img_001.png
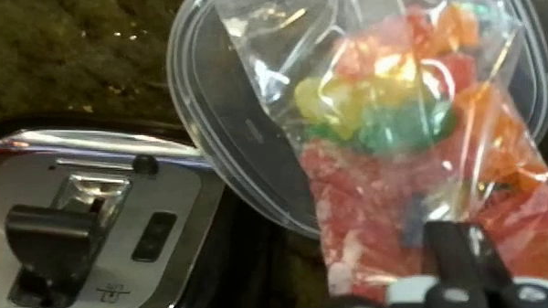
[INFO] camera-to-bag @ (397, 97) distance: 17 centimeters
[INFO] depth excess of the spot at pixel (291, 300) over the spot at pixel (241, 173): 15 centimeters
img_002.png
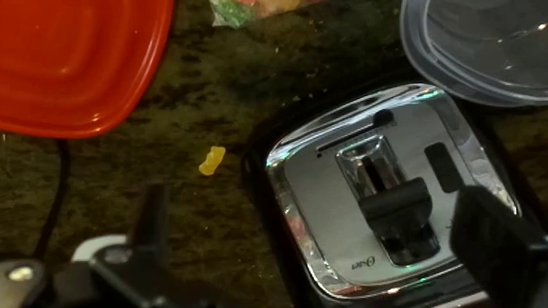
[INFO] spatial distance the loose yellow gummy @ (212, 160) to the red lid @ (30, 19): 18 centimeters
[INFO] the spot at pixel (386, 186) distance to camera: 34 centimeters
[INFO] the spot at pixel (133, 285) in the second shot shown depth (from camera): 10 centimeters
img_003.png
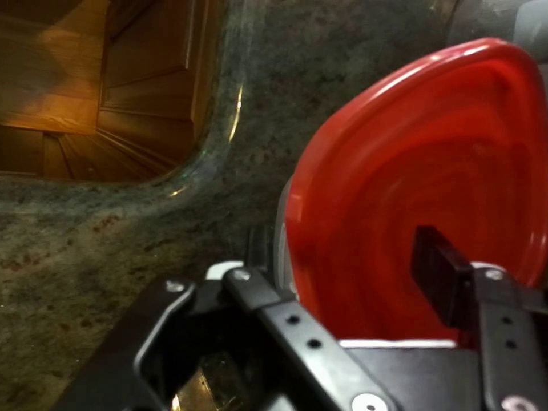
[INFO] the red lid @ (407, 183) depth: 19 centimeters
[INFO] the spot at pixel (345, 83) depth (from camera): 27 centimeters
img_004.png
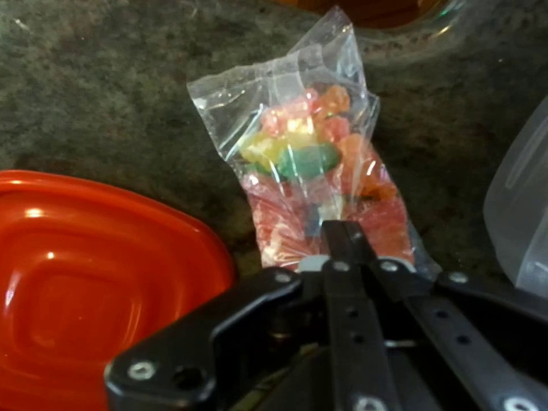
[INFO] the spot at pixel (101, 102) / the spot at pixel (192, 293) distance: 11 centimeters
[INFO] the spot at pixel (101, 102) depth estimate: 20 centimeters
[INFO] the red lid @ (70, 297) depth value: 22 centimeters
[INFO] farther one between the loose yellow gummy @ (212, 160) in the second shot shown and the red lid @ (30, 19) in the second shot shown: the loose yellow gummy
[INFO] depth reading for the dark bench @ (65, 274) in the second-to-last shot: 21 centimeters
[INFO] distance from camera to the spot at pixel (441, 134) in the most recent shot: 23 centimeters
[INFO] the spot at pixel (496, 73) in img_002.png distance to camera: 33 centimeters
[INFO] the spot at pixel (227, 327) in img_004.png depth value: 10 centimeters
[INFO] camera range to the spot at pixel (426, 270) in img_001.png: 15 centimeters
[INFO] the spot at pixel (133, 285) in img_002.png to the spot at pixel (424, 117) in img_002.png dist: 29 centimeters
